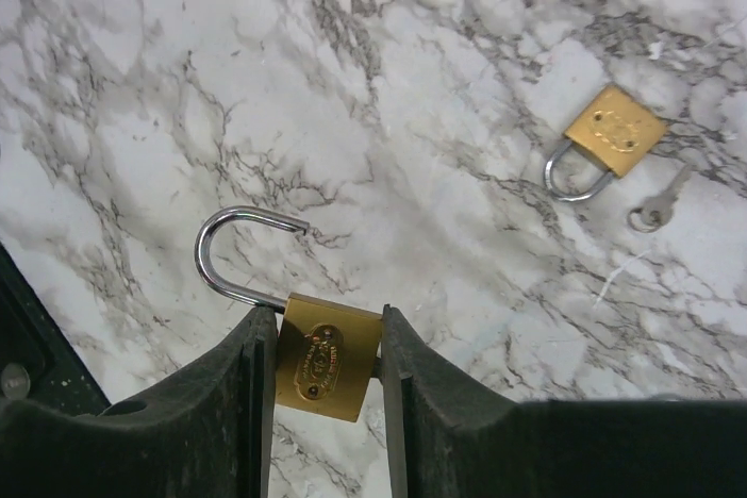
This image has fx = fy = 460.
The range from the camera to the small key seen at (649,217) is nine inches.
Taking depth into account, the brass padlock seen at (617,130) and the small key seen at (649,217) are two inches apart.
